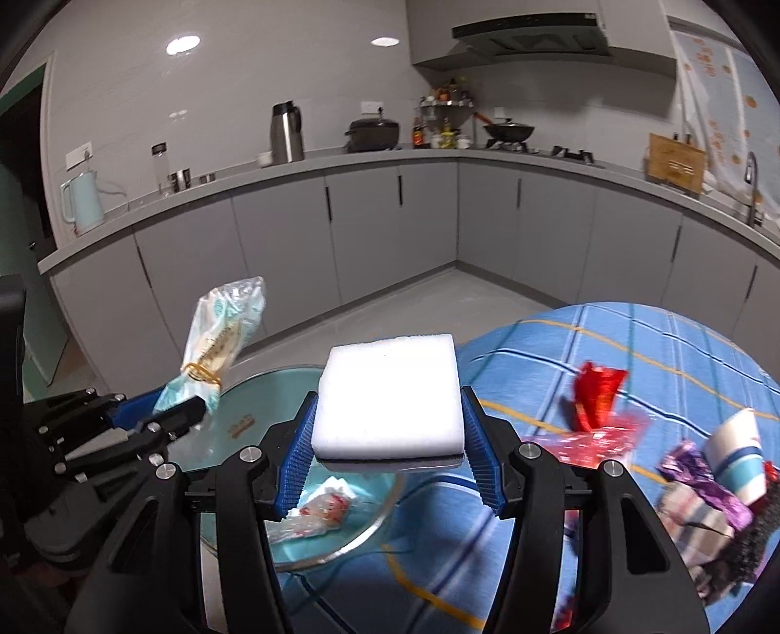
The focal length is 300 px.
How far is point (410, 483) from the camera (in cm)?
21.7
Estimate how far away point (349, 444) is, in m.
0.097
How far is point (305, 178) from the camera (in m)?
1.068
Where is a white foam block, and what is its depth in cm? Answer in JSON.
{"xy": [388, 401], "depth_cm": 10.7}
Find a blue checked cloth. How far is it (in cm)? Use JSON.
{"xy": [429, 573], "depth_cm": 12.3}
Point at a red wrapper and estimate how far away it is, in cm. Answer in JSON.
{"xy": [597, 384], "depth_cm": 17.9}
